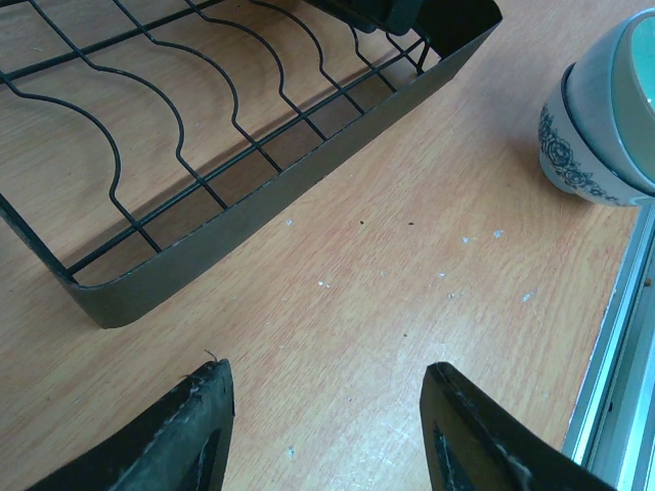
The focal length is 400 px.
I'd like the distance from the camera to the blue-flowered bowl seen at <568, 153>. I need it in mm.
I'd say 266 millimetres.
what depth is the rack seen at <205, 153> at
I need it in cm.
Looks like 22.0 centimetres.
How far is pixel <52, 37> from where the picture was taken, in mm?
Somewhere near 215 millimetres.
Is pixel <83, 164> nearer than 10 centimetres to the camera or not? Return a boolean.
false
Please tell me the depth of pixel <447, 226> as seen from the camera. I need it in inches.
Approximately 10.2 inches.
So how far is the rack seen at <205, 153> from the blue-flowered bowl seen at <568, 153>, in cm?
Roughly 23.4 centimetres.
